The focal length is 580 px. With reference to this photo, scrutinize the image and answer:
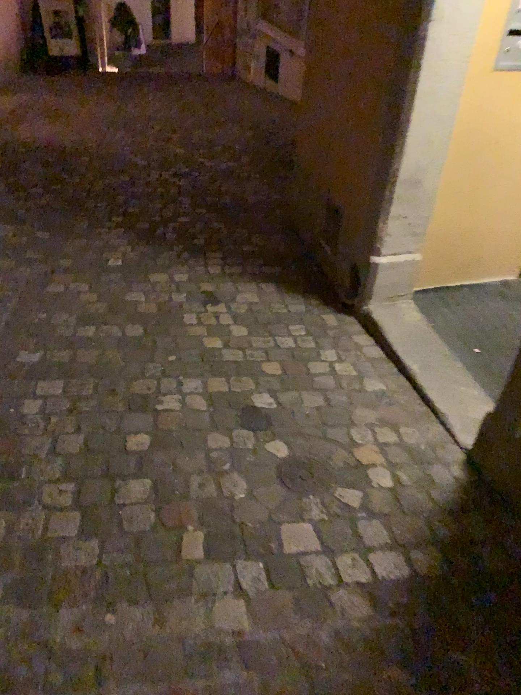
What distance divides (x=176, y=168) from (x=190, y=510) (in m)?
3.51

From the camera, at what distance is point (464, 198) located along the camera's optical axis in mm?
2488

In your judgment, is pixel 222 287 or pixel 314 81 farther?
pixel 314 81

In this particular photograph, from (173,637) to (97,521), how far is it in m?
0.40

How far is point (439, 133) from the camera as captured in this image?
2.20m

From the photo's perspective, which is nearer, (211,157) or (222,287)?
(222,287)

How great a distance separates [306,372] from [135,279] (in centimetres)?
109

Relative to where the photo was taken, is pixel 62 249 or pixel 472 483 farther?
pixel 62 249

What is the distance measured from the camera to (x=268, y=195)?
420 cm

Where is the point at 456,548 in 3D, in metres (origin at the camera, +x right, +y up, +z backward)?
(0.53, -0.57, -1.57)

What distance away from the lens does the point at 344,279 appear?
2.74 meters

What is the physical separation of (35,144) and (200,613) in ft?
15.1

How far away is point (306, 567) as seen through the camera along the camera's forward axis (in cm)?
148

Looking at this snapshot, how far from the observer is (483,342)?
2.44m

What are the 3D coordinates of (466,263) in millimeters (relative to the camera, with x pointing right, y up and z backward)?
(985, 364, -2746)

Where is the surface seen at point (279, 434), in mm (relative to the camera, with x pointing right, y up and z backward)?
(67, -317, -1940)

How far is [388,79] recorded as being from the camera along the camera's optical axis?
7.48 ft

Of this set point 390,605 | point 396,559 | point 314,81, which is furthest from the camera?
point 314,81

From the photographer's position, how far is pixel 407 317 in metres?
2.51

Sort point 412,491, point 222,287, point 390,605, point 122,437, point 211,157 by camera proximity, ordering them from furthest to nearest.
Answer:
point 211,157 > point 222,287 > point 122,437 > point 412,491 > point 390,605

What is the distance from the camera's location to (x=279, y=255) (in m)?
3.26

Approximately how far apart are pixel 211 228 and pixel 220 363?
1.47m

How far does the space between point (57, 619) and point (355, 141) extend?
210cm
